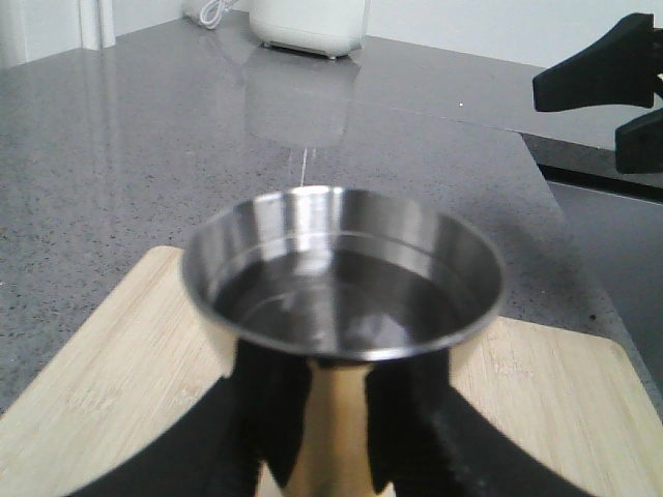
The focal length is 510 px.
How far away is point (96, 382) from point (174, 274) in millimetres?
80

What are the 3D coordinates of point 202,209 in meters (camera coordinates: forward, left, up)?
(0.386, 0.098, 0.014)

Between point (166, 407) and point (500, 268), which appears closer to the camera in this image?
point (500, 268)

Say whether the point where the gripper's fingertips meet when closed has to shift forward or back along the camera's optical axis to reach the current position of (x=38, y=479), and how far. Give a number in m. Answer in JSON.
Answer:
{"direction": "forward", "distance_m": 0.059}

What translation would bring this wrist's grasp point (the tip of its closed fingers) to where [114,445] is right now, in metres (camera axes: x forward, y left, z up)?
(0.075, 0.080, -0.048)

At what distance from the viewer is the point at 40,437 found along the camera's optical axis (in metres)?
0.19

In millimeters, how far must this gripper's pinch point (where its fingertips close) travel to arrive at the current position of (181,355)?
139

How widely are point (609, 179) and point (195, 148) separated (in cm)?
57.3

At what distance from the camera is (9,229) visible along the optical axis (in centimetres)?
32.5

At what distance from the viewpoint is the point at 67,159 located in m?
0.42

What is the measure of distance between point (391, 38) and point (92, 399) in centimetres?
114.4

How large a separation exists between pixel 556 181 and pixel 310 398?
0.75 metres

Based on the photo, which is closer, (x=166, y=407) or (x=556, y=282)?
(x=166, y=407)

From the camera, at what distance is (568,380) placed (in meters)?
0.26

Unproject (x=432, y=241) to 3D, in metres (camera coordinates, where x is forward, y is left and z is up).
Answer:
(0.090, -0.018, -0.003)

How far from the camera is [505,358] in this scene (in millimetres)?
268

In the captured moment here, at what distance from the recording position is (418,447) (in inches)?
3.18

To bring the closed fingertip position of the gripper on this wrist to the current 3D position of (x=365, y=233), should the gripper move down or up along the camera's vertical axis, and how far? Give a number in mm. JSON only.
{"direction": "up", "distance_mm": 32}

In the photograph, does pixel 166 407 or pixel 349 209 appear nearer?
pixel 349 209

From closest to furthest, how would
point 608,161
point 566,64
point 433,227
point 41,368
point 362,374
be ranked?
point 362,374 → point 433,227 → point 41,368 → point 566,64 → point 608,161

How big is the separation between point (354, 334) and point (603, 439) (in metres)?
0.19

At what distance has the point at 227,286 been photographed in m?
0.09

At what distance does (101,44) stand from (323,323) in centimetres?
77.5

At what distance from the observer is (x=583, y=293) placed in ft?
1.21

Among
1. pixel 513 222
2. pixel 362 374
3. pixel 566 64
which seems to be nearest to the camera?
pixel 362 374

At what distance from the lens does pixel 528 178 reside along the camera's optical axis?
0.56 meters

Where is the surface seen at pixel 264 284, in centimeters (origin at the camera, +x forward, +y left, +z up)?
(9.9, 1.3, -1.1)
